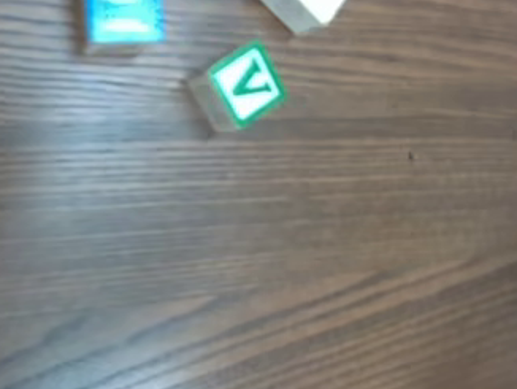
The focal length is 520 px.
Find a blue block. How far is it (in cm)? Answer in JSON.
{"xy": [124, 13], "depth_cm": 20.6}
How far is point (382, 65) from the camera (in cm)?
28.8
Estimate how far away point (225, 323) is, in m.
0.280
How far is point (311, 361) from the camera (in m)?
0.305
